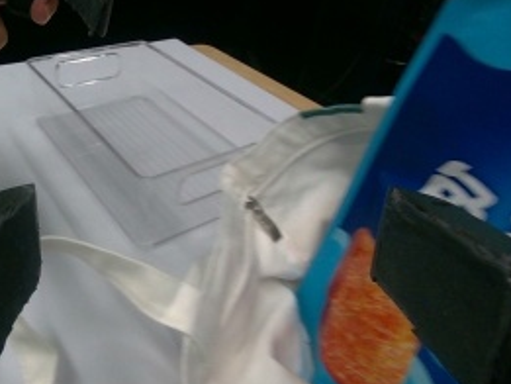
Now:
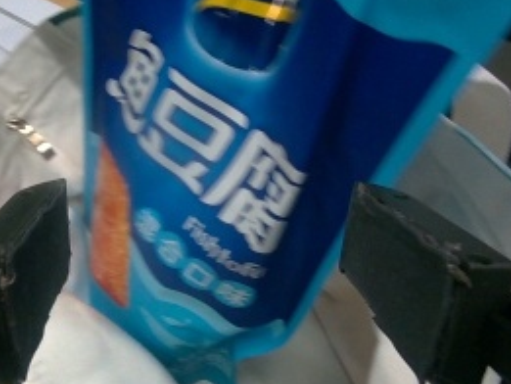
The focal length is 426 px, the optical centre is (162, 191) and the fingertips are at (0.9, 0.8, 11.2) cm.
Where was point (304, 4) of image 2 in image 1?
out of view
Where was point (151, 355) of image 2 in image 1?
out of view
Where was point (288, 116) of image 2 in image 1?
out of view
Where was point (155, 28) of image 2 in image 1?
[486, 166]
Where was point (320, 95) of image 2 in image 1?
out of view
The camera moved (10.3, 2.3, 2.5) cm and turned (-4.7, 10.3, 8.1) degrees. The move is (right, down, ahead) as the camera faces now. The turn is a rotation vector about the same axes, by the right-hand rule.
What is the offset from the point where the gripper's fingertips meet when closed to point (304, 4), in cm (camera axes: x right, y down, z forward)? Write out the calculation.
In image 1: out of view, so can't triangulate
Depth ≈ 12.7 cm
Right of the camera = (x − centre x) × depth ÷ focal length = (304 − 162) × 12.7 ÷ 426 = 4.2 cm
Down from the camera = (y − centre y) × depth ÷ focal length = (4 − 191) × 12.7 ÷ 426 = -5.6 cm
Offset = (right, down, depth) − fingertips = (4.2, -5.6, 12.7) − (0.9, 0.8, 11.2) = (3.3, -6.4, 1.5) cm
Between the fingers? no
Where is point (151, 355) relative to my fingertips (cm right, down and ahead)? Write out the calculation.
In image 1: out of view, so can't triangulate
Depth ≈ 20.3 cm
Right of the camera = (x − centre x) × depth ÷ focal length = (151 − 162) × 20.3 ÷ 426 = -0.5 cm
Down from the camera = (y − centre y) × depth ÷ focal length = (355 − 191) × 20.3 ÷ 426 = 7.8 cm
Offset = (right, down, depth) − fingertips = (-0.5, 7.8, 20.3) − (0.9, 0.8, 11.2) = (-1.4, 7.0, 9.1) cm
Between the fingers? no
